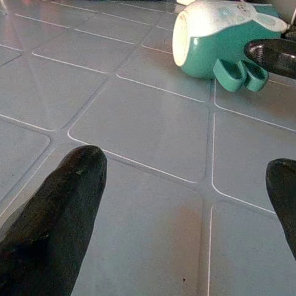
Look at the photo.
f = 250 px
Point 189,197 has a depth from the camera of fifteen centimetres.
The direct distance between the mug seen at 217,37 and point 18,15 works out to thirty-two centimetres.
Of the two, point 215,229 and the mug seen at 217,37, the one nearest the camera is point 215,229.
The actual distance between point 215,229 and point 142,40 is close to thirty centimetres.
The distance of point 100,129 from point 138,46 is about nineteen centimetres.
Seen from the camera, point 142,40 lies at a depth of thirty-six centimetres.
